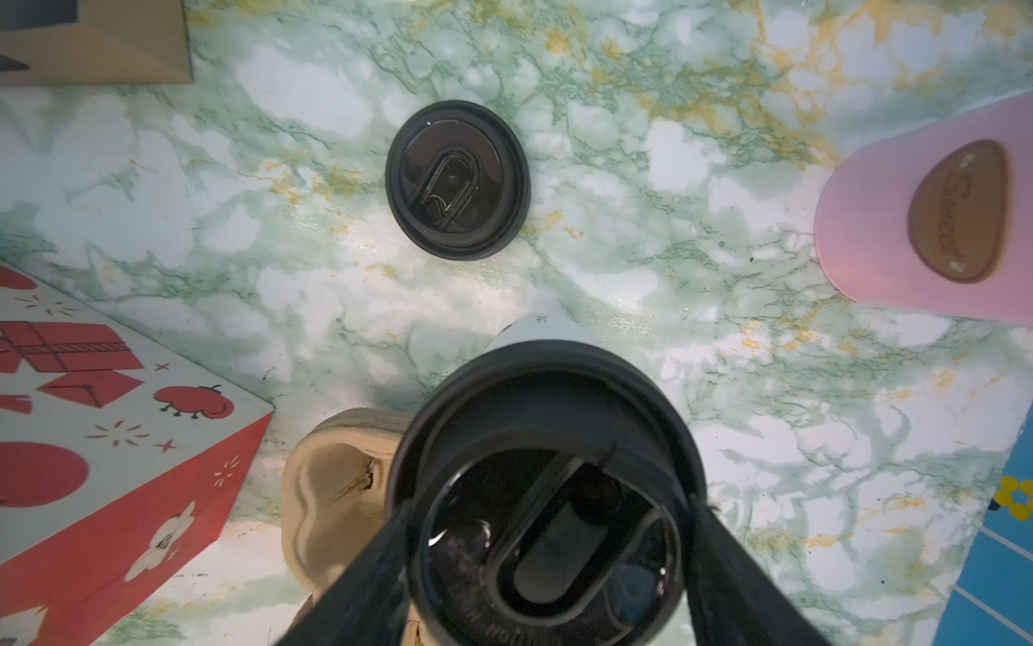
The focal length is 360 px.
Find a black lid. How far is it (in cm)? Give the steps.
Position in the image: (457, 182)
Endpoints: (386, 180), (528, 180)
Apparent span = 528 - 386 = 142 px
True span: about 8.3 cm
Distance = focal length * true span / apparent span = 360 * 8.3 / 142 = 21.0 cm
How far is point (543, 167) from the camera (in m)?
0.239
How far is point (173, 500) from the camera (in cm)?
19.1
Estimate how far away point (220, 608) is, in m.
0.267
